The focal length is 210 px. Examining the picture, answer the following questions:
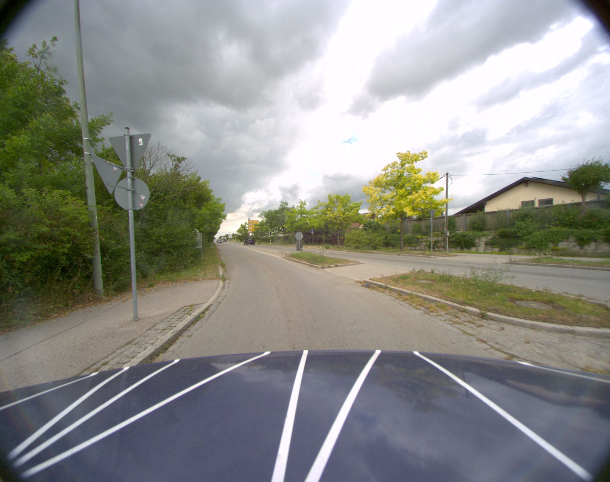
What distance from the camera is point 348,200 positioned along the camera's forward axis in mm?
23563

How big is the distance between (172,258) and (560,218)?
71.9 ft

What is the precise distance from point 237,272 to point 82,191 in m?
6.22

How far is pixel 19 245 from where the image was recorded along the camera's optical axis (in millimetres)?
3859

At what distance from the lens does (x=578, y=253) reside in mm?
11555

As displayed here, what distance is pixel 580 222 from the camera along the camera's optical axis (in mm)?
12224

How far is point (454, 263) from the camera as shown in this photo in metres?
10.5

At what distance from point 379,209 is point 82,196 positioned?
15878 mm

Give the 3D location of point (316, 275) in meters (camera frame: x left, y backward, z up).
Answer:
(-0.42, -8.53, -1.28)

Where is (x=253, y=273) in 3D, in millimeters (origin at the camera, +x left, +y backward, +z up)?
(2505, -10153, -1410)

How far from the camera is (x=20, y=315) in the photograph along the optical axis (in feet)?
13.5

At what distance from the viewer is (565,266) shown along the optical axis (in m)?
8.11

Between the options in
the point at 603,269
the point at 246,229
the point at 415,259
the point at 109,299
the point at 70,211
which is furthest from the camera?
the point at 246,229

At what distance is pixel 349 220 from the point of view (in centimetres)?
2281

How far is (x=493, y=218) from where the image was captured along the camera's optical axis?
684 inches

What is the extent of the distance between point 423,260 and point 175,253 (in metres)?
12.6

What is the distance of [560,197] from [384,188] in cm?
2531

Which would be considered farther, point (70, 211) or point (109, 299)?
point (109, 299)

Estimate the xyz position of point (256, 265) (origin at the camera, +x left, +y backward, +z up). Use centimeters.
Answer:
(298, -1284, -130)

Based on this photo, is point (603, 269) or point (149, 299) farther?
point (603, 269)

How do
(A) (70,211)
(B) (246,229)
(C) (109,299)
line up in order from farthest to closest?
(B) (246,229)
(C) (109,299)
(A) (70,211)

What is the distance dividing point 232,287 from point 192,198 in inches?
245

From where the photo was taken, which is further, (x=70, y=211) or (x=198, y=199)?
(x=198, y=199)
